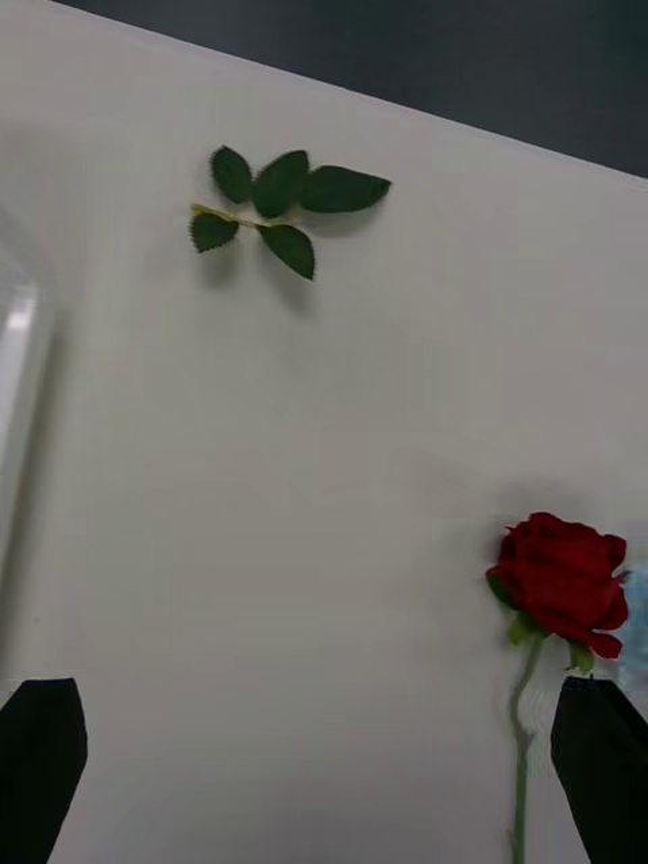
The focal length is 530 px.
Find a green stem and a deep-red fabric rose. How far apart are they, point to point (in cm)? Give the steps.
Green stem: at (523, 739), depth ≈ 34.0 cm
Deep-red fabric rose: at (567, 581), depth ≈ 30.4 cm
Offset across the image ≈ 11.4 cm
Depth offset = 34.0 - 30.4 = 3.6 cm
Distance = √(offset across the image² + depth offset²) = √(11.4² + 3.6²) = 12.0 cm
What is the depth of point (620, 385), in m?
0.40
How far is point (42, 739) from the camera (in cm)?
8.6
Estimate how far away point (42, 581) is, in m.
0.29
